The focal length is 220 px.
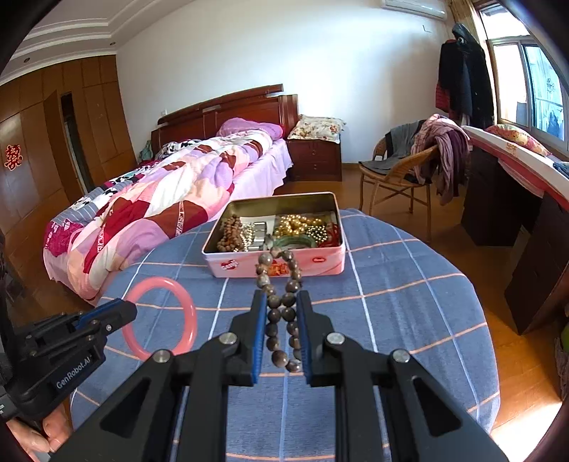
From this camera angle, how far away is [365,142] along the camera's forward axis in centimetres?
211.1

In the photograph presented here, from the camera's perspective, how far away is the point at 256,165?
1.389 meters

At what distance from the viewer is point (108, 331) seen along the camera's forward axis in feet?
0.387

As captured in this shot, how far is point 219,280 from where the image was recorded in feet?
1.025

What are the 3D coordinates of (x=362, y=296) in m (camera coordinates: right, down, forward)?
(0.104, 0.066, 0.247)

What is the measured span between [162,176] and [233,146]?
48.7 cm

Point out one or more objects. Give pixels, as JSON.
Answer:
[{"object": "dark desk", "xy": [505, 199]}, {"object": "pink tin box", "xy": [282, 267]}, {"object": "brown bead bracelet", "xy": [281, 306]}]

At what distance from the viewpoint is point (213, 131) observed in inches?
87.33

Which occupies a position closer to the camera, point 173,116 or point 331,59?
point 331,59

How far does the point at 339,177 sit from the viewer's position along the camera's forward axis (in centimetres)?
208.6

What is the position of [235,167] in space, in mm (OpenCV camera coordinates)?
(-235, -417, 1150)

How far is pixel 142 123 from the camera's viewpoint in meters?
2.522

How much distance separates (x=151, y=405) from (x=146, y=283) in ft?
0.502

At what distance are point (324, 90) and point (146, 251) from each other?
228.3cm

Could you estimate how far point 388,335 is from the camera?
19.7cm

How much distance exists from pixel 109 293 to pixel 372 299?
1.380ft

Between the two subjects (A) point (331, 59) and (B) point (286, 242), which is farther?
(A) point (331, 59)

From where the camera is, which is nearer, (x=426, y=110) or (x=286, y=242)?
(x=286, y=242)
